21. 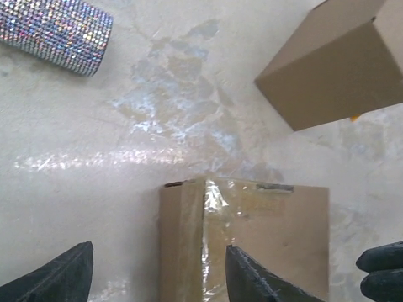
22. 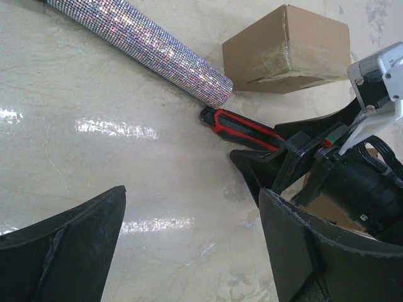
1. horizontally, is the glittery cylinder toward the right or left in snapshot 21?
Left
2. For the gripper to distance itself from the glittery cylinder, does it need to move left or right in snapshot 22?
Right
